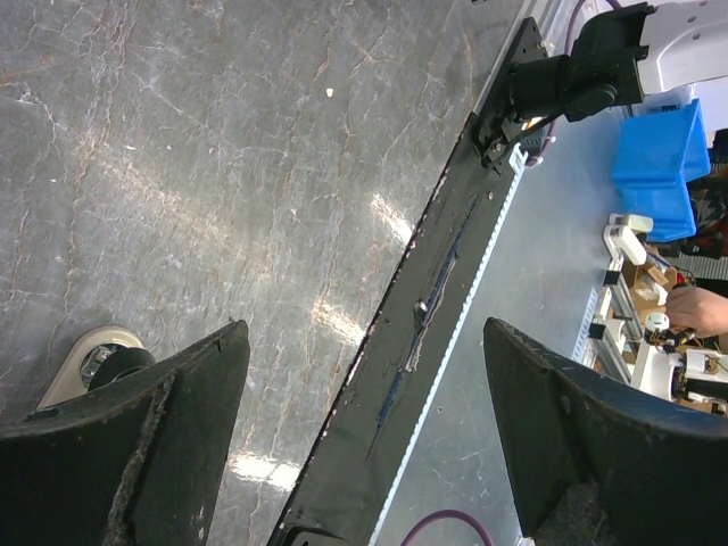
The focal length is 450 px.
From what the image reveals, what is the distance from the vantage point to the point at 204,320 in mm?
288

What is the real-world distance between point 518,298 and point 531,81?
0.873 feet

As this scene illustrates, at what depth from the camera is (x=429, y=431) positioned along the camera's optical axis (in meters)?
0.474

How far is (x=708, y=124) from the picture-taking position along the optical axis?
2.640 ft

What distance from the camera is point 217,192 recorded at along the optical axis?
288mm

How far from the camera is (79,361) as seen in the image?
238 mm

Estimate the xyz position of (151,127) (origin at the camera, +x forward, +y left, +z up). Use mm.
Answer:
(255, 126, 84)

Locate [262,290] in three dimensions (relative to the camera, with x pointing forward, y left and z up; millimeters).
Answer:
(317, 77, -12)

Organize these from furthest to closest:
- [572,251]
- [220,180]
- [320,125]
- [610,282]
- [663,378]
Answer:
[663,378]
[610,282]
[572,251]
[320,125]
[220,180]

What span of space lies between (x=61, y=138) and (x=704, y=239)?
3967 millimetres

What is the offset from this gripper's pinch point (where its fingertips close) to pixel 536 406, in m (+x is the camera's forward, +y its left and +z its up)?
(-0.047, -0.040, -0.011)

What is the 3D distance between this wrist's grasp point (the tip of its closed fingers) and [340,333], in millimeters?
230

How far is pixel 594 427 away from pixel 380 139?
0.345 m

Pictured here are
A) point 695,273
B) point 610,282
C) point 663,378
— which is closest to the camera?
point 610,282

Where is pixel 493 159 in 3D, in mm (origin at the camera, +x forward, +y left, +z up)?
(502, -138, 129)

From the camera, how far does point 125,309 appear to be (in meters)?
0.254

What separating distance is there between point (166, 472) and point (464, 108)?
464 millimetres

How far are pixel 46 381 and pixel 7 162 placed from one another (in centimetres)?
11.1

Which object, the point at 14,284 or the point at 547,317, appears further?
the point at 547,317

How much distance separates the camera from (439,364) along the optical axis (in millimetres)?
477

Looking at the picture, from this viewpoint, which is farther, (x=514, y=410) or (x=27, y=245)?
(x=27, y=245)

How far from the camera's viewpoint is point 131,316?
0.842 ft

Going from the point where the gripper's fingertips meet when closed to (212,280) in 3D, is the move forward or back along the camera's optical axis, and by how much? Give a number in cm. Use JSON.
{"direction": "forward", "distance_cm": 14.1}

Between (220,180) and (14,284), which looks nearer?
(14,284)

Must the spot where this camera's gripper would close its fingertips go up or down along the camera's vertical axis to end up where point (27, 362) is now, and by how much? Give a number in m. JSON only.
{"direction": "down", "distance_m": 0.025}

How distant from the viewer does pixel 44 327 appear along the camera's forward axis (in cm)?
22.7

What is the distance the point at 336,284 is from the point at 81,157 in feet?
0.642
